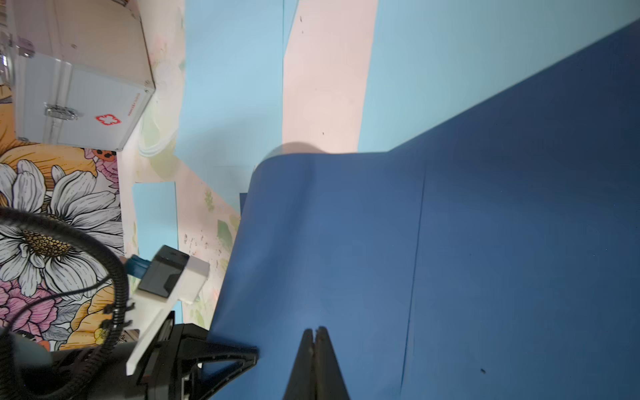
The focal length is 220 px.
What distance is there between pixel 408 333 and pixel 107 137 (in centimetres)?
67.3

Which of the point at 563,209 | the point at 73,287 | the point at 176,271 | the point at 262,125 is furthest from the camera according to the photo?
the point at 73,287

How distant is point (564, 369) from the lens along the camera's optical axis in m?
0.133

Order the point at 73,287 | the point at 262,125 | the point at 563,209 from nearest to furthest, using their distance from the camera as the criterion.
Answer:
1. the point at 563,209
2. the point at 262,125
3. the point at 73,287

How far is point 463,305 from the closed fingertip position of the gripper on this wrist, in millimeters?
126

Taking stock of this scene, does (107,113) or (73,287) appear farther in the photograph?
(73,287)

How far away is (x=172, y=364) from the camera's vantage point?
0.192 metres

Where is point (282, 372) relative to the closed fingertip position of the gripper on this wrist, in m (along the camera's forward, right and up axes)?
(0.157, -0.036, -0.121)

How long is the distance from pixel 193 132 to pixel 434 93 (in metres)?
0.352

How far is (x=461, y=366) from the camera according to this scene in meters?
0.164

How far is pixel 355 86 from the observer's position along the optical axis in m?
0.196

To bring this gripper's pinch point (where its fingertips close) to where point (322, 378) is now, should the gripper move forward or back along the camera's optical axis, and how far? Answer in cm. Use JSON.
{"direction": "back", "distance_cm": 2.8}

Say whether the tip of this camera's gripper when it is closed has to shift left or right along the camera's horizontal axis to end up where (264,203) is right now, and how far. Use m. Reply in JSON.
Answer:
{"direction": "left", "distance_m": 0.055}

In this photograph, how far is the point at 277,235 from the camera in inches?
9.55

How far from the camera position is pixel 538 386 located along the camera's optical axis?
5.51 inches

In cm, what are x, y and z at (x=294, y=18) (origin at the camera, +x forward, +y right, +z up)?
(23.0, -2.0, 18.2)

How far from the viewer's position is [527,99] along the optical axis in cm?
13.3

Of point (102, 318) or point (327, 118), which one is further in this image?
point (102, 318)

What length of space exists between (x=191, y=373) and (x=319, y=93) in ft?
0.909

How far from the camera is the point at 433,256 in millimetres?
170

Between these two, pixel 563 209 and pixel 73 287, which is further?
pixel 73 287

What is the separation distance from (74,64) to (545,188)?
57.9 cm

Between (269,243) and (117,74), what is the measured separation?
0.409 meters

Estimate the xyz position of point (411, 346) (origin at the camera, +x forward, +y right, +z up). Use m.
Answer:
(0.185, 0.080, -0.105)

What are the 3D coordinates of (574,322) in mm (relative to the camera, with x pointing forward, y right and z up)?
(129, 150, -61)

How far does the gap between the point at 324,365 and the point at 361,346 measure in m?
0.163

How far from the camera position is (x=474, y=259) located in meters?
0.155
